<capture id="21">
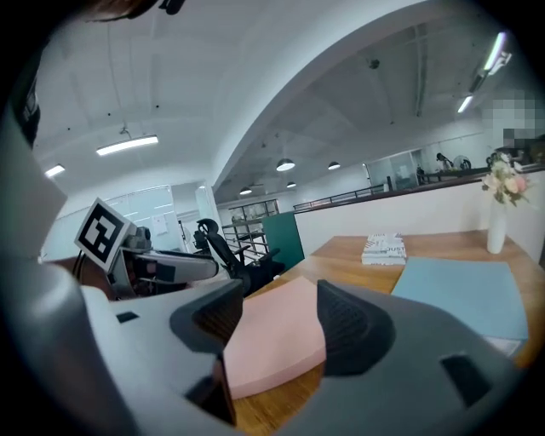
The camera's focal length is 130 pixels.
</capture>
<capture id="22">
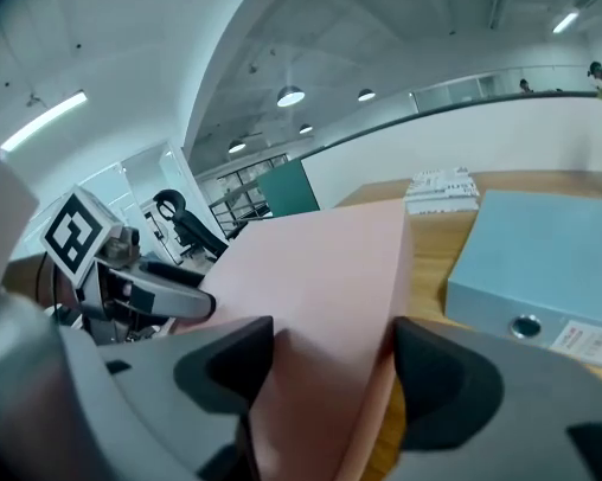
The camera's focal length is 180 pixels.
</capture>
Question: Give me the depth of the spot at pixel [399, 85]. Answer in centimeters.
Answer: Somewhere near 355.6 centimeters.

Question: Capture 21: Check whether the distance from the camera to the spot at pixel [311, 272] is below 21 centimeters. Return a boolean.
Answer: false

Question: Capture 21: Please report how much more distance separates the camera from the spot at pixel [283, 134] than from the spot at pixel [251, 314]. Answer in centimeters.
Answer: About 342.1 centimeters.

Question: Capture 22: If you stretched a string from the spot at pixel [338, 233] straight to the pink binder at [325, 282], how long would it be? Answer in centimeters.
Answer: Roughly 3.7 centimeters.

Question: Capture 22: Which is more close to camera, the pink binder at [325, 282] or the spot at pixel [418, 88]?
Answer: The pink binder at [325, 282] is closer to the camera.

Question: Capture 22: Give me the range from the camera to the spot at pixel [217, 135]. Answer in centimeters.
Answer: Approximately 480.7 centimeters.

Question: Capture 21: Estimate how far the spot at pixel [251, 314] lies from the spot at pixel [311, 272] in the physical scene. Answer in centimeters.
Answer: 30.7 centimeters or so.

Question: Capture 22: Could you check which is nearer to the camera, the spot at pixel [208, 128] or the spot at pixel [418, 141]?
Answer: The spot at pixel [418, 141], I think.

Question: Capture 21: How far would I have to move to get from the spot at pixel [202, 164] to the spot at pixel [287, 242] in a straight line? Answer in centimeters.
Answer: They're about 320.3 centimeters apart.

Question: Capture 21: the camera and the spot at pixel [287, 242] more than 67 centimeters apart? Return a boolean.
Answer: true

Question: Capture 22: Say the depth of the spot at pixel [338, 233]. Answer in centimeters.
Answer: Close to 12.5 centimeters.

